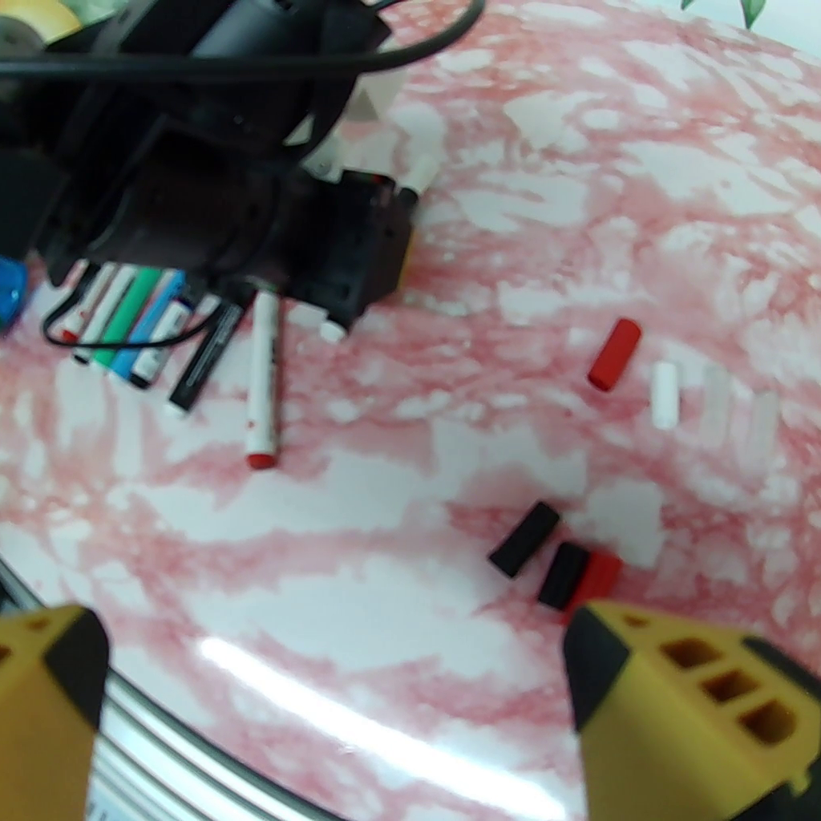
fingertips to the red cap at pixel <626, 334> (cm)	22.3
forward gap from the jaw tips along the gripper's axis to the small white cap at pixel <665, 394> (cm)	14.0
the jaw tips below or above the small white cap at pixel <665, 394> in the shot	below
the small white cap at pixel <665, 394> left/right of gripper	right
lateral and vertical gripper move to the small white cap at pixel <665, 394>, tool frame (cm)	right by 15.9 / down by 2.1
